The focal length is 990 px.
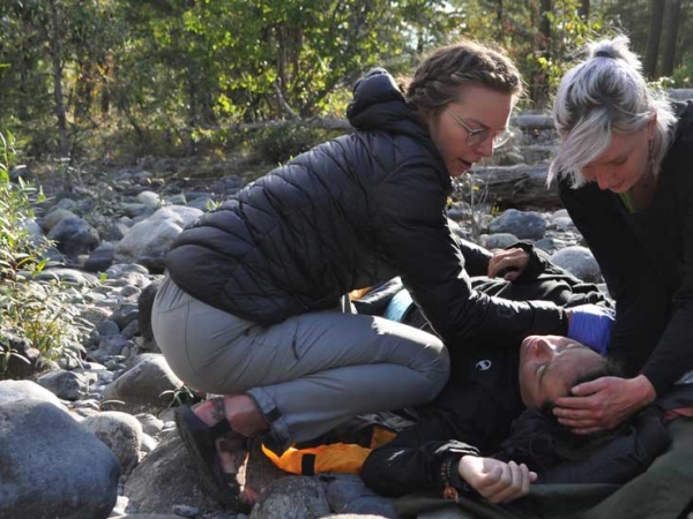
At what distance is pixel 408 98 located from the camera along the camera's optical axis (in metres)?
3.78

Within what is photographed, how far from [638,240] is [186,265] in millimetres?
1708

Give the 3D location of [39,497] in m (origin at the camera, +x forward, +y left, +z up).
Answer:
(3.07, 0.94, -0.73)

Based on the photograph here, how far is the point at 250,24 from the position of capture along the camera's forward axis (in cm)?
1420

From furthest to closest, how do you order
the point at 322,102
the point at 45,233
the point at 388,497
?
the point at 322,102 > the point at 45,233 > the point at 388,497

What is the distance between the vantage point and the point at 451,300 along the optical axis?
359 centimetres

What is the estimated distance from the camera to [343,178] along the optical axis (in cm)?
366

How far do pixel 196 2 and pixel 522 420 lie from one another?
43.7 feet

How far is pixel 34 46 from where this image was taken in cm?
1376

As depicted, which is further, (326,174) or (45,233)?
(45,233)

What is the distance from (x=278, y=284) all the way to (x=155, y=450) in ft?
2.83

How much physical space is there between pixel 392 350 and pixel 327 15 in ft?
38.0

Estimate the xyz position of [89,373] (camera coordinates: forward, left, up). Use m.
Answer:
(5.47, 1.41, -0.62)

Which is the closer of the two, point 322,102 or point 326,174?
point 326,174

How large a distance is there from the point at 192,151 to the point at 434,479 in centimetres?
1441

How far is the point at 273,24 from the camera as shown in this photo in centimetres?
1454

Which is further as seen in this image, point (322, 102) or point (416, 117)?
point (322, 102)

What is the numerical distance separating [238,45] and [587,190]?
1154 centimetres

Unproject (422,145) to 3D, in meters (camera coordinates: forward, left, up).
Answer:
(3.62, -0.28, 0.42)

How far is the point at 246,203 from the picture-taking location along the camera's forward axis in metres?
3.76

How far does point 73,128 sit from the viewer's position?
1561 cm

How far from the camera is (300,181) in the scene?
146 inches

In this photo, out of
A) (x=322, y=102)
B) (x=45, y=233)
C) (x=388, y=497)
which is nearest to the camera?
(x=388, y=497)
